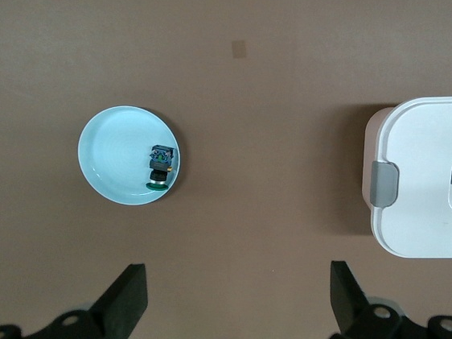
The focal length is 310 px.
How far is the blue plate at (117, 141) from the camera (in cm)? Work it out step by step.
Actual span ≈ 18.1 cm
Opposite edges: (95, 189), (162, 121)
Apparent span = √((162 − 95)² + (189 − 121)²) = 95 px
Depth = focal length × actual span ÷ apparent span = 310 × 18.1 ÷ 95 = 59.1 cm
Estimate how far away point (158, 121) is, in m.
0.56
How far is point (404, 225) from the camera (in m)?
0.44
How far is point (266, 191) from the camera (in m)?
0.60
